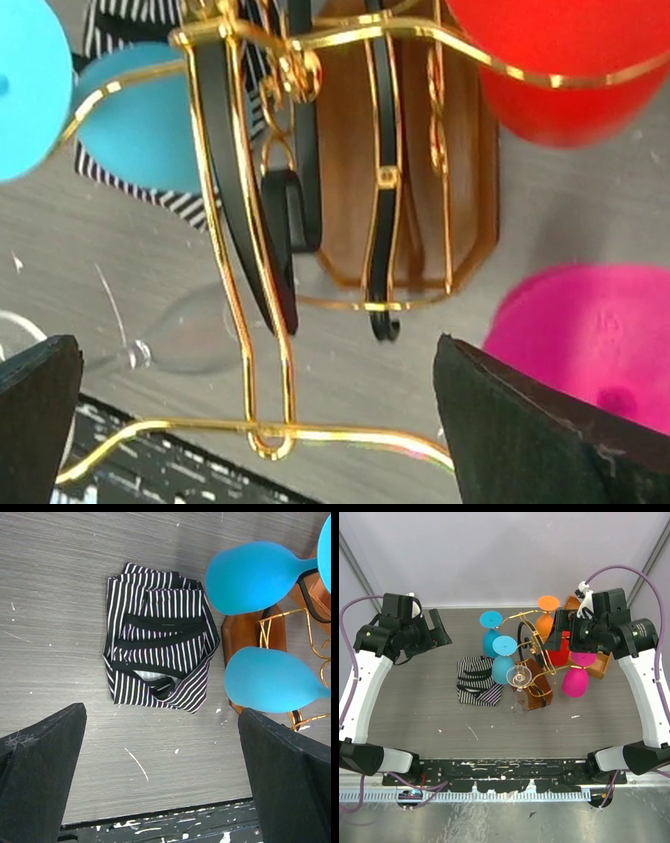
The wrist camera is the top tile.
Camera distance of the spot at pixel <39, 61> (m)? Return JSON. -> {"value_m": 0.215}
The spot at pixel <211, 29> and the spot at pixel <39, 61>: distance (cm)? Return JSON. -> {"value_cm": 8.4}
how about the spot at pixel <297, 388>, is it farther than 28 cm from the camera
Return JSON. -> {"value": true}
